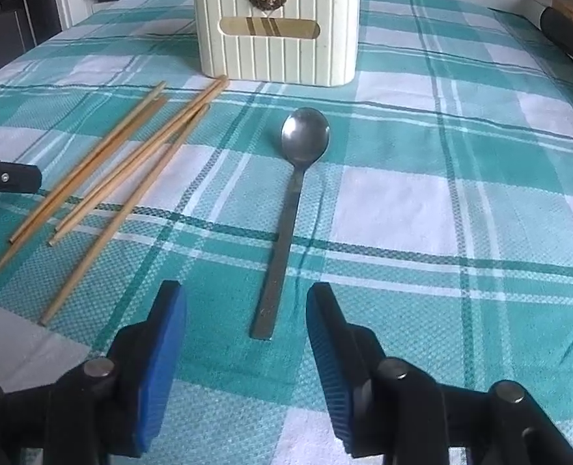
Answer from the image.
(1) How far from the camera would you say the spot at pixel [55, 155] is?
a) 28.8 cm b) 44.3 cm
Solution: a
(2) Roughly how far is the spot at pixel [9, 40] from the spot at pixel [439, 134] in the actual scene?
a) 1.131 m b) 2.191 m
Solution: a
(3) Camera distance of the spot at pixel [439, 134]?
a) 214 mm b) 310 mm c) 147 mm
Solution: b
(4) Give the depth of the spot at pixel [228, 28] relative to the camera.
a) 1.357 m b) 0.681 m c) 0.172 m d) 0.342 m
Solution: d
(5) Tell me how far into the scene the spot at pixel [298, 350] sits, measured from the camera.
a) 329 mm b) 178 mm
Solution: b
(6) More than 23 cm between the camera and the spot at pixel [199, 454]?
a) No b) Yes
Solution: a
